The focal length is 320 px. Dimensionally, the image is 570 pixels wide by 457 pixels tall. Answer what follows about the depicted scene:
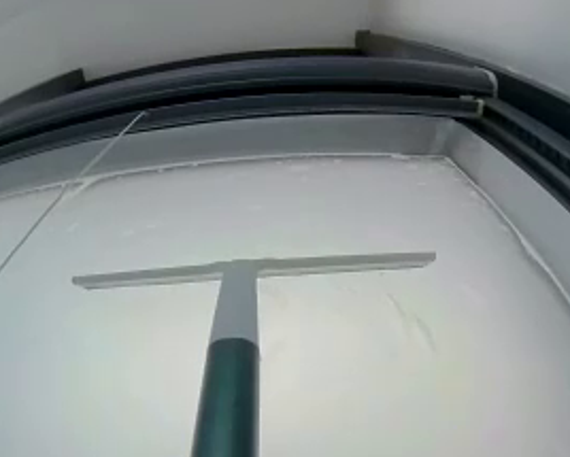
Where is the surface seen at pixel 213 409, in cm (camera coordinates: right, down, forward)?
(-2.2, 5.8, 9.1)

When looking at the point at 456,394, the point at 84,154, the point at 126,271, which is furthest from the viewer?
the point at 84,154

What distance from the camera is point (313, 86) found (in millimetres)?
339

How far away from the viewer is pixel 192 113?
332 millimetres

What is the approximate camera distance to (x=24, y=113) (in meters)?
0.33

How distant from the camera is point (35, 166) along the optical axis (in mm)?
361

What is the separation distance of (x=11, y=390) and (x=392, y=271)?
271 mm

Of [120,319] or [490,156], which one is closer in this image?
[120,319]

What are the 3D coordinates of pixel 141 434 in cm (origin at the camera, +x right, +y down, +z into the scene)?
(-7.0, 9.9, 12.5)

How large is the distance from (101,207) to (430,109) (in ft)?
1.21

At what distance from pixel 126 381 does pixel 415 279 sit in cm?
20.2

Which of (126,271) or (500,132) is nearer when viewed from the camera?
(126,271)

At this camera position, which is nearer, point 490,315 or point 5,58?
point 490,315

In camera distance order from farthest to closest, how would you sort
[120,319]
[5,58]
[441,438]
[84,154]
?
[5,58]
[84,154]
[120,319]
[441,438]

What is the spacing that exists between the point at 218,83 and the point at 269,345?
0.27 metres

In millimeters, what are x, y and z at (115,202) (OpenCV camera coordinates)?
(-181, -35, 328)

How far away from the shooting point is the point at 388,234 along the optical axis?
266mm

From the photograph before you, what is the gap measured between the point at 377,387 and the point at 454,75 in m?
0.34

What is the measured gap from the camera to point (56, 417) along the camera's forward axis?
0.418 ft

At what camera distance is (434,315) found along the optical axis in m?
0.20

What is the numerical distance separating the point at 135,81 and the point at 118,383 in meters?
0.32

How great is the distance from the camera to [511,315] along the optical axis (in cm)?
19.7

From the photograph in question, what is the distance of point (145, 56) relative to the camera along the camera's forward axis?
948mm
